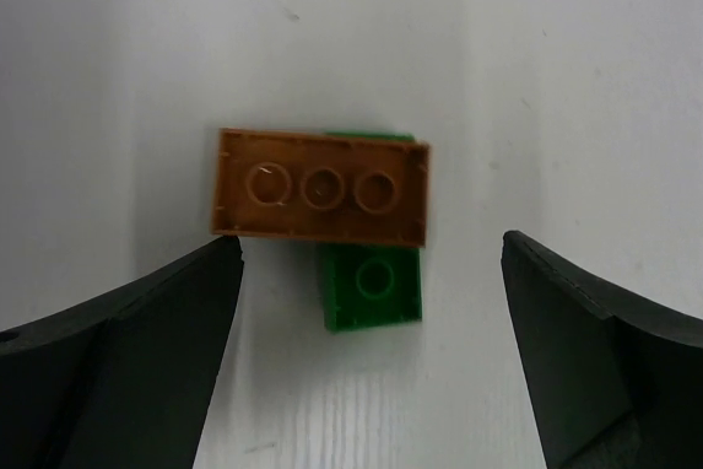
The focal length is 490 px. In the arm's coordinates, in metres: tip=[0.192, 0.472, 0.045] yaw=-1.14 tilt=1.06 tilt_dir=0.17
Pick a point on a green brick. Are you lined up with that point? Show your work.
Green brick: at (369, 284)
Spot straight below the gripper: (370, 245)
Error right in the image ~ 0.002 m
Error up in the image ~ -0.012 m
Image right, in the arm's axes = (cos(yaw), sin(yaw)) = (cos(-1.14), sin(-1.14)) = (0.418, -0.909)
Image up, in the arm's axes = (-sin(yaw), cos(yaw)) = (0.909, 0.418)
Move = error right * image right + error up * image up = 0.002 * (0.418, -0.909) + (-0.012) * (0.909, 0.418) = (-0.010, -0.007) m
New position = tip + move = (0.192, 0.472) + (-0.010, -0.007) = (0.182, 0.465) m
Distance to move = sqrt((-0.010)**2 + (-0.007)**2) = 0.012 m
Lined up (within 0.02 m)? 0.012 < 0.02, so yes
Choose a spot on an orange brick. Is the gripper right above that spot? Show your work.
Orange brick: at (320, 187)
Spot straight below the gripper: (370, 245)
Error right in the image ~ -0.016 m
Error up in the image ~ 0.017 m
Image right, in the arm's axes = (cos(yaw), sin(yaw)) = (cos(-1.14), sin(-1.14)) = (0.418, -0.909)
Image up, in the arm's axes = (-sin(yaw), cos(yaw)) = (0.909, 0.418)
Move = error right * image right + error up * image up = -0.016 * (0.418, -0.909) + 0.017 * (0.909, 0.418) = (0.009, 0.022) m
New position = tip + move = (0.192, 0.472) + (0.009, 0.022) = (0.201, 0.494) m
Distance to move = sqrt(0.009**2 + 0.022**2) = 0.024 m
Lined up (within 0.02 m)? 0.024 >= 0.02, so no
